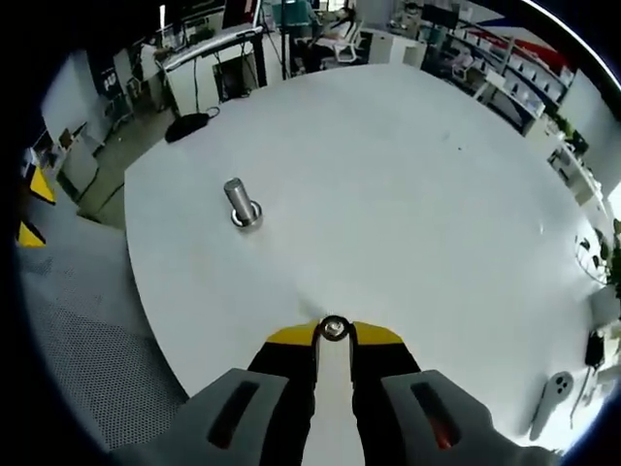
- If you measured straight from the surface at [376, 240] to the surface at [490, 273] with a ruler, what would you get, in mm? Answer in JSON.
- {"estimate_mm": 176}
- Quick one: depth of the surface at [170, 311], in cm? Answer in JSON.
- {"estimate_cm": 17.4}
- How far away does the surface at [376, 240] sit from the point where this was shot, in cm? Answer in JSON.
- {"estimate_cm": 22.9}
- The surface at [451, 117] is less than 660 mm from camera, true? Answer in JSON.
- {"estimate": true}
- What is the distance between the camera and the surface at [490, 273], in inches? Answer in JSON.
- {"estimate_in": 8.3}
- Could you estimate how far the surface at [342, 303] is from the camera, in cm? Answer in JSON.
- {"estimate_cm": 19.4}
